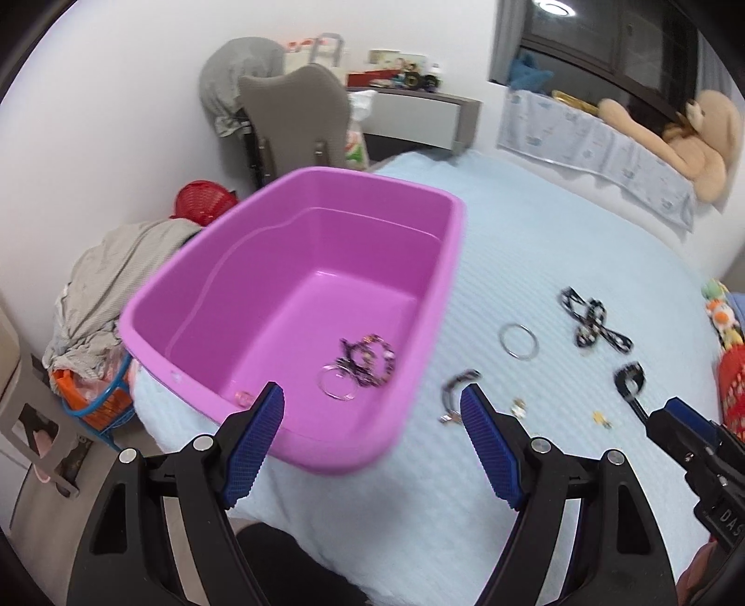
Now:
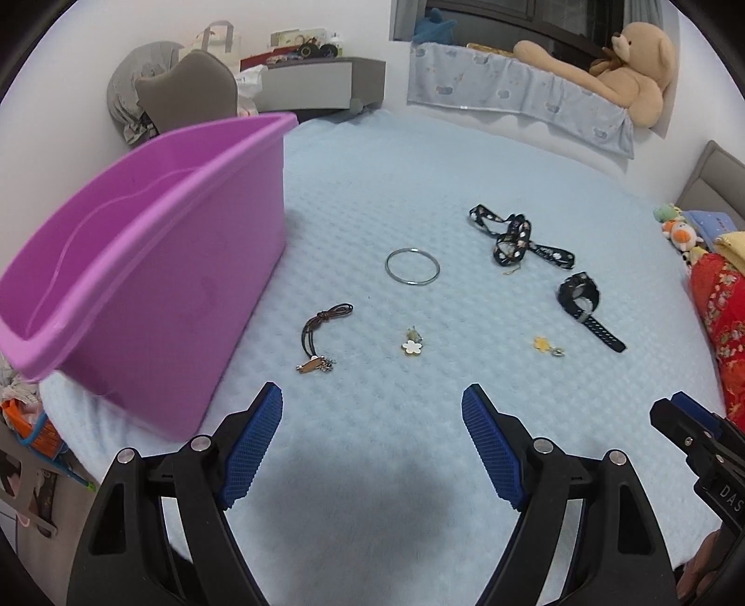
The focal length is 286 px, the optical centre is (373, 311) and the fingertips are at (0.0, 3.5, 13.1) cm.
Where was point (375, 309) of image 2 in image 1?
[494, 377]
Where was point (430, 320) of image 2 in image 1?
[530, 391]
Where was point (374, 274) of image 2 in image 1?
[492, 345]
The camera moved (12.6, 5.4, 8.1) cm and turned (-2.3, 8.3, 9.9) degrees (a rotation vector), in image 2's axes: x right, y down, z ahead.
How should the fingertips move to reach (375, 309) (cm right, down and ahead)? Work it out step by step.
In image 1: (494, 377)
Lens distortion: too large to triangulate
Depth by eye ≈ 31.8 cm
Right of the camera = (x - centre x) · depth / focal length = (375 - 373) · 31.8 / 286 = 0.2 cm
Down from the camera = (y - centre y) · depth / focal length = (309 - 311) · 31.8 / 286 = -0.2 cm
From the fingertips = (right, down, depth) - fingertips = (0.2, -0.2, 31.8) - (0.0, 3.5, 13.1) = (0.2, -3.7, 18.7) cm
If I closed now, would that point be between the fingertips? no
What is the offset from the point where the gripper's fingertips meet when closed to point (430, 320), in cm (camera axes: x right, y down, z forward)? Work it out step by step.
In image 1: (530, 391)
Lens distortion: too large to triangulate
Depth by eye ≈ 31.0 cm
Right of the camera = (x - centre x) · depth / focal length = (430 - 373) · 31.0 / 286 = 6.2 cm
Down from the camera = (y - centre y) · depth / focal length = (320 - 311) · 31.0 / 286 = 1.0 cm
From the fingertips = (right, down, depth) - fingertips = (6.2, 1.0, 31.0) - (0.0, 3.5, 13.1) = (6.2, -2.5, 17.9) cm
If I closed now, would that point be between the fingertips? no
